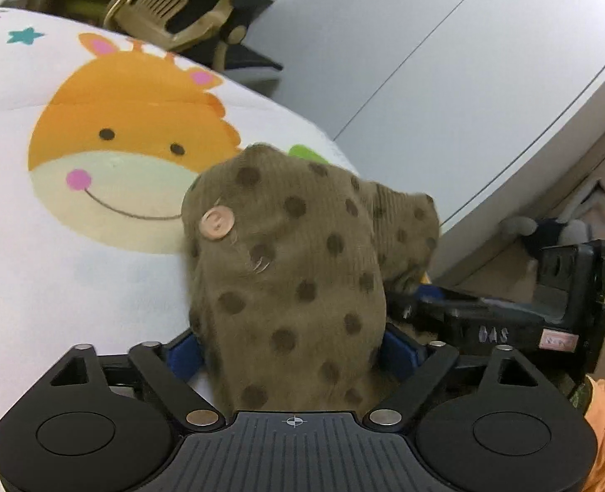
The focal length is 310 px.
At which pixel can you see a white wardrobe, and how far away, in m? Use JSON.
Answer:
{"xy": [417, 61], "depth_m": 0.614}

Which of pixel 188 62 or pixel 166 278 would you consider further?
pixel 188 62

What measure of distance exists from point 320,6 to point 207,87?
860mm

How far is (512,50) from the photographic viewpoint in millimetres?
442

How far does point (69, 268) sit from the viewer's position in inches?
4.52

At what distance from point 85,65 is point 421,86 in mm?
666

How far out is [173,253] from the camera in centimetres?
15.8

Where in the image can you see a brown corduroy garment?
(292, 269)

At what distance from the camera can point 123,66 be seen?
0.720 feet

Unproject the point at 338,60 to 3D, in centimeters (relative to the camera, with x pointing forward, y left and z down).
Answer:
(78.6, -10.7, -53.8)

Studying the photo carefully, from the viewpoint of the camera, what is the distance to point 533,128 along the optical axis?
44.3cm

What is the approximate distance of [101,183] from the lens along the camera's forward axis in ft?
0.504

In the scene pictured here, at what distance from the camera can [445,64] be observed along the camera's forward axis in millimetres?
564

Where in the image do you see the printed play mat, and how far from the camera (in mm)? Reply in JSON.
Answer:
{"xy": [84, 269], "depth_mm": 120}

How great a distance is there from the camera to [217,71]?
656 millimetres

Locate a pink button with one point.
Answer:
(216,223)

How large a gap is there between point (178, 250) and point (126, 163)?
0.073 m

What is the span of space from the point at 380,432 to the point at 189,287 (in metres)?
0.124

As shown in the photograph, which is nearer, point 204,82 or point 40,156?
point 40,156

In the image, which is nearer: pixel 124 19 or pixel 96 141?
pixel 96 141

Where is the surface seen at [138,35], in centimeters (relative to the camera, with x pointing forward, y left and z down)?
(56.5, 40.5, -53.1)
